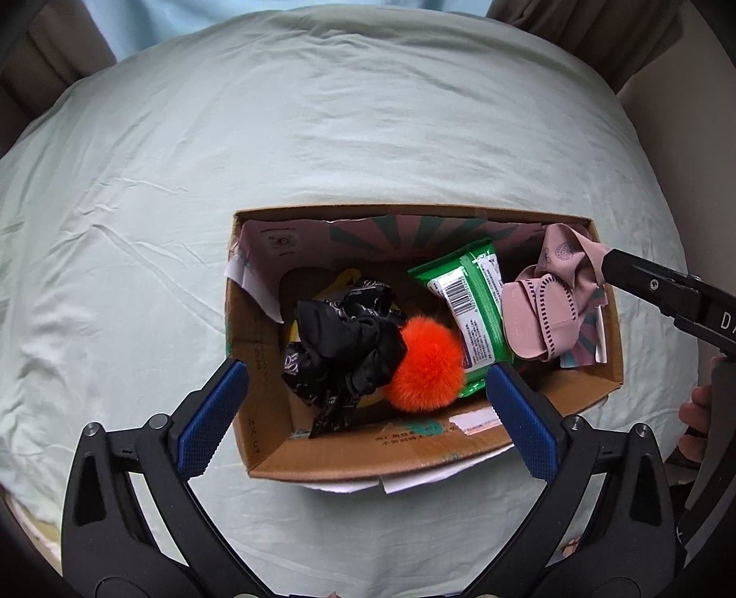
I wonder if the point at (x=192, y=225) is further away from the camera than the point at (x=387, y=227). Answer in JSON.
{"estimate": true}
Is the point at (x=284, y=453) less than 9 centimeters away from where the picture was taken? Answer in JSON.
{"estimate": false}
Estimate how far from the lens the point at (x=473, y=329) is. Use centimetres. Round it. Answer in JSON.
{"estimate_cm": 19}
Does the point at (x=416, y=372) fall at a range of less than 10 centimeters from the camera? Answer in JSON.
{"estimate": false}
